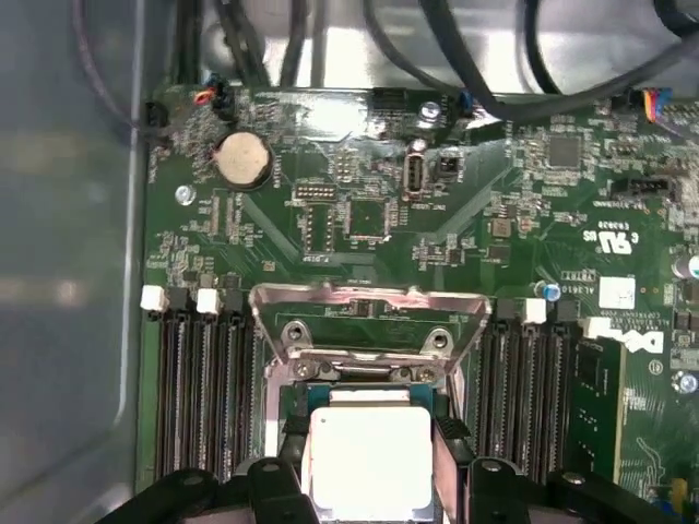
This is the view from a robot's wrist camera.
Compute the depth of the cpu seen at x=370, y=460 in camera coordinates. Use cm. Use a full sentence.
The z-distance from the camera to the cpu seen at x=370, y=460 is 14cm.
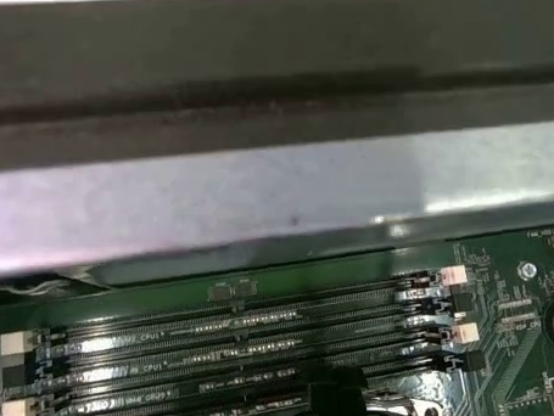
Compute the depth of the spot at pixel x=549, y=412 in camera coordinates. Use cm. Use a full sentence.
The z-distance from the camera to the spot at pixel x=549, y=412 is 18cm.
